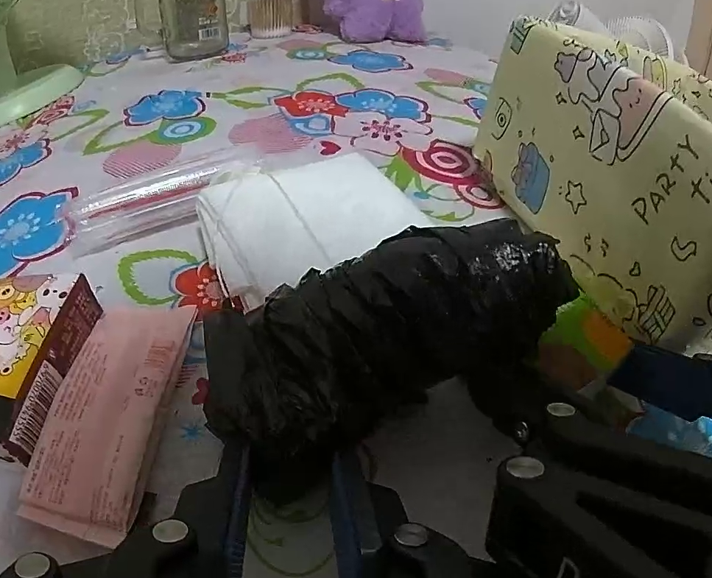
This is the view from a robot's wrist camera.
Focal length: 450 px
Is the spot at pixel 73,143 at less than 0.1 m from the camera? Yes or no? No
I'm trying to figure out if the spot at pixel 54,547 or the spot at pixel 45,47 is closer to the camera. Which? The spot at pixel 54,547
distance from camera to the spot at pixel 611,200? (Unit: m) 0.157 m
